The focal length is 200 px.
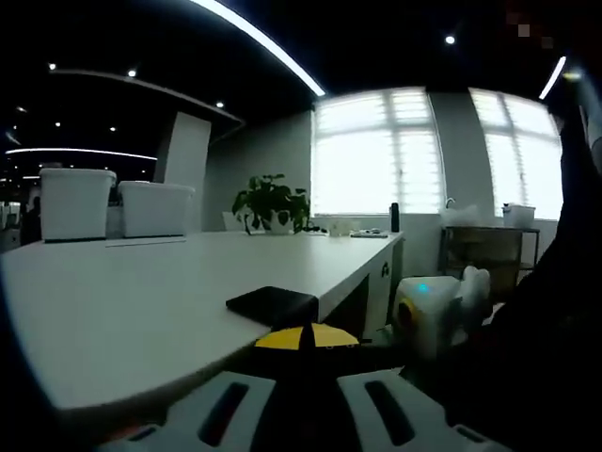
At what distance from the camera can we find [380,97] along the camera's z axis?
2174 mm

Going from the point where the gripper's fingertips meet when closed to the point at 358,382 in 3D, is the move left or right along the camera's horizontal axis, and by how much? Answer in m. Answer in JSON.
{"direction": "right", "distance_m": 0.020}

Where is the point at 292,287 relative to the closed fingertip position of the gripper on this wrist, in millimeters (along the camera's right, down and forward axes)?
(-12, 5, 61)

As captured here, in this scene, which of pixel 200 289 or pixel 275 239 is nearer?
pixel 200 289

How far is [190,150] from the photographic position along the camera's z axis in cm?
262.5

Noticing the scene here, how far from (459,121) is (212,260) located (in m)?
2.868

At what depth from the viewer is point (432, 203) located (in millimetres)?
1944

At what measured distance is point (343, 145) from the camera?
2473 millimetres

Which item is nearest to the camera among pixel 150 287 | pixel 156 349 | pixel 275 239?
pixel 156 349

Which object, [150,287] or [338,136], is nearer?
[150,287]

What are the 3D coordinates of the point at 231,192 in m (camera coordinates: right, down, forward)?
(-1.426, -0.700, 3.526)

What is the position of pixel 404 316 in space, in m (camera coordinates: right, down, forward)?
(0.079, 0.071, 0.135)

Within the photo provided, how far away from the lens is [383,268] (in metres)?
0.486

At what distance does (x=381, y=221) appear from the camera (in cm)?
217.1

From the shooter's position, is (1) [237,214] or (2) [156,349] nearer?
(2) [156,349]

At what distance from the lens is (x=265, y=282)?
0.656ft

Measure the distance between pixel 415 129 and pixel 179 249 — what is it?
264.1 centimetres

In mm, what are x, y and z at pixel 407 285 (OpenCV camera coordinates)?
(80, 45, 139)

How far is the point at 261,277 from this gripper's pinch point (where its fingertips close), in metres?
0.110

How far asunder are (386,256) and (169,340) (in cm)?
53.1

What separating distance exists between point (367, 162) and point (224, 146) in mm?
3026

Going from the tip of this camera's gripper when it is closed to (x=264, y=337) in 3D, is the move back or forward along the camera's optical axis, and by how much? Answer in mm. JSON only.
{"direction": "back", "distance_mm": 35}

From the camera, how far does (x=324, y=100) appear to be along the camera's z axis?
8.498 feet

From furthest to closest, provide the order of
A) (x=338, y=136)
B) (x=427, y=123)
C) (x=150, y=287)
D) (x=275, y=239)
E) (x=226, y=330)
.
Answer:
(x=338, y=136), (x=427, y=123), (x=275, y=239), (x=150, y=287), (x=226, y=330)

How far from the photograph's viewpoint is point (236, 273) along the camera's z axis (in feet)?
0.762

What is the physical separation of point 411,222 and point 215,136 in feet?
13.533

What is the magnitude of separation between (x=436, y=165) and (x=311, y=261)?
2340 mm
